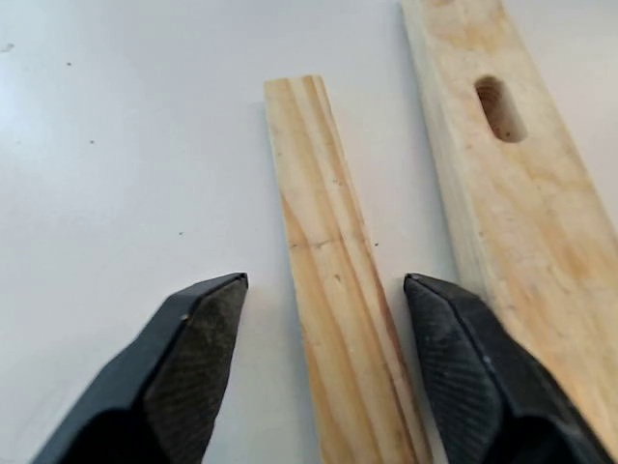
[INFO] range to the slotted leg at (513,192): 91 mm.
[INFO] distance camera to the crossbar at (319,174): 104 mm.
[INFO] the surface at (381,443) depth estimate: 77 mm.
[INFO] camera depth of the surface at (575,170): 93 mm.
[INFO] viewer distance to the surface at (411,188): 116 mm.
